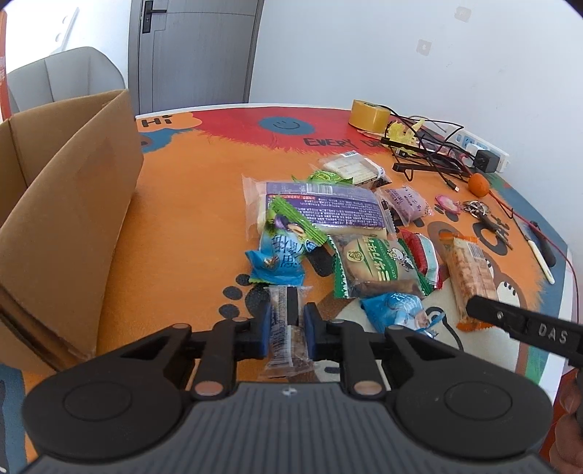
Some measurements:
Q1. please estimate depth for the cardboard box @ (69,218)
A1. The camera is 9.6 centimeters from the cardboard box @ (69,218).

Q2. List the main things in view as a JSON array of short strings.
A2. ["cardboard box", "snack packets", "colourful patterned tabletop", "black gripper", "roll of yellow tape", "black cables", "power strip", "chair", "grey door"]

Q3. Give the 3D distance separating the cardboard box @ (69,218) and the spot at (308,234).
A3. Estimated: 15.4 centimeters.

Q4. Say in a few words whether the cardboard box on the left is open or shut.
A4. Open at the top

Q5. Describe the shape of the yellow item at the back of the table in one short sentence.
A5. It is round, like a short cylinder.

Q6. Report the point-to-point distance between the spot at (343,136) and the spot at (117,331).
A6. Close to 42.6 centimeters.

